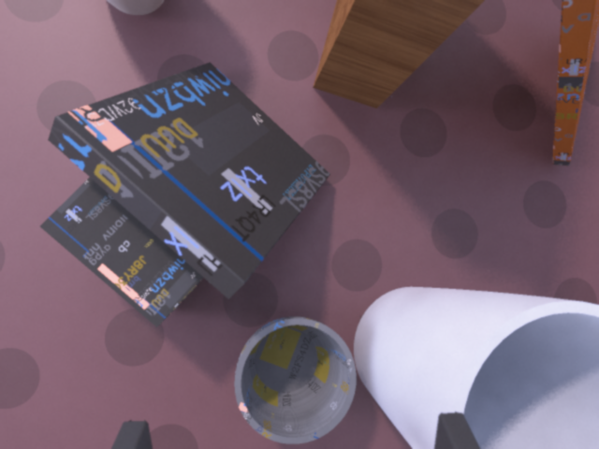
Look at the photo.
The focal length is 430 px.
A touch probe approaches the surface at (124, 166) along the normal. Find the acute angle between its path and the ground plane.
About 46 degrees
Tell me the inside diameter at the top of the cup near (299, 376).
About 1.8 inches
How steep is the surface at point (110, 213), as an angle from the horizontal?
About 0 degrees
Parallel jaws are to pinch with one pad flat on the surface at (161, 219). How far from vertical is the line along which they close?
About 46 degrees
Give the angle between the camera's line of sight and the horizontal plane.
About 81 degrees
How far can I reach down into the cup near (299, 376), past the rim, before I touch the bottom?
About 1.3 inches
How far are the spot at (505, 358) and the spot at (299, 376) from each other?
About 3.7 inches
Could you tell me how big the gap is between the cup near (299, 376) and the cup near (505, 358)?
About 0.3 inches
